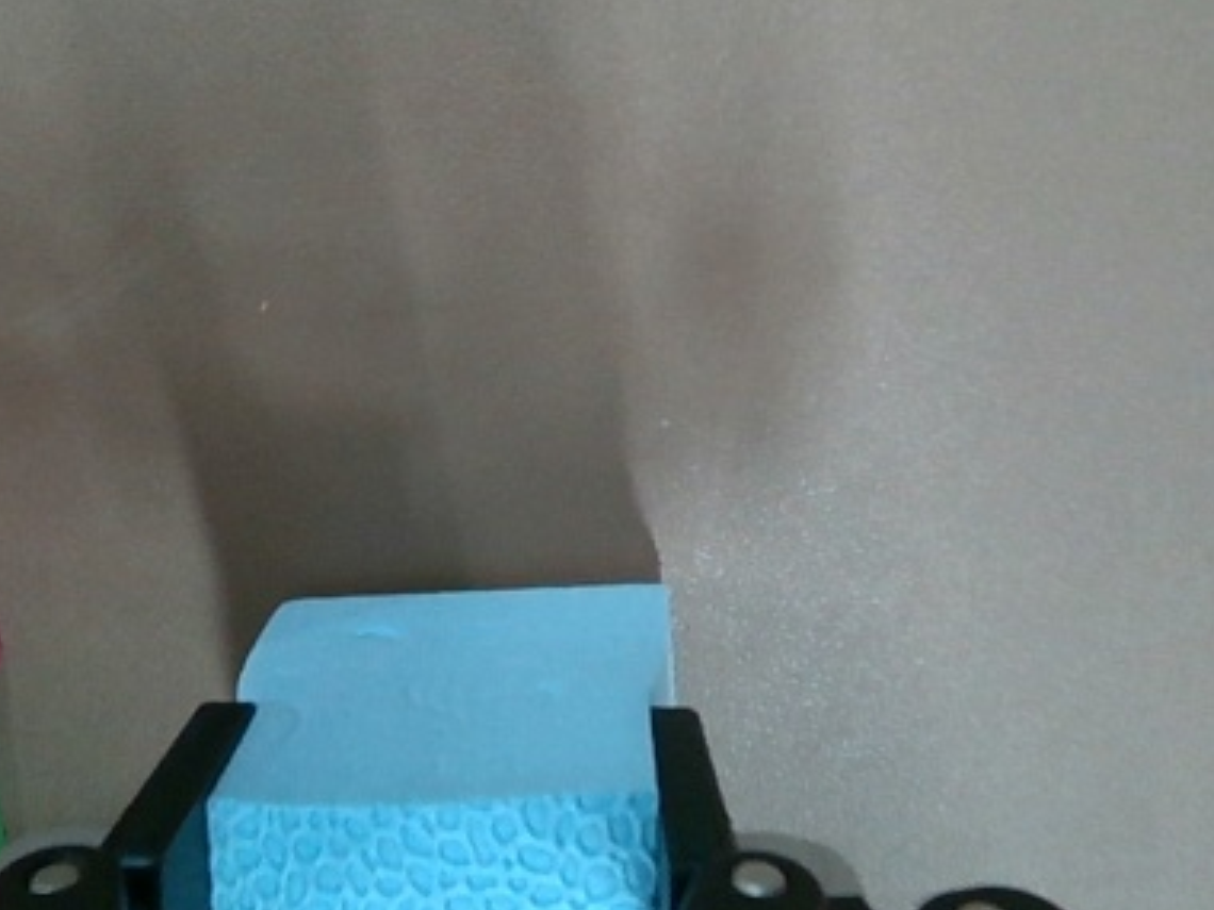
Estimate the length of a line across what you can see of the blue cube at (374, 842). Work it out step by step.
Physical size ≈ 5.0 cm
Opposite edges: (206, 842), (662, 842)
Apparent size = 662 - 206 = 456 px
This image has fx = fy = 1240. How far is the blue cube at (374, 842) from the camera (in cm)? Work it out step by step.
Depth = focal length · physical size / apparent size = 1240 · 5.0 / 456 = 13.6 cm
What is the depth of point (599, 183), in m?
0.17
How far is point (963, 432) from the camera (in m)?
0.18
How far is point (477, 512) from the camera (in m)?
0.19
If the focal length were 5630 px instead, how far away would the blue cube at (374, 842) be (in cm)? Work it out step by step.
Depth = focal length · physical size / apparent size = 5630 · 5.0 / 456 = 61.7 cm
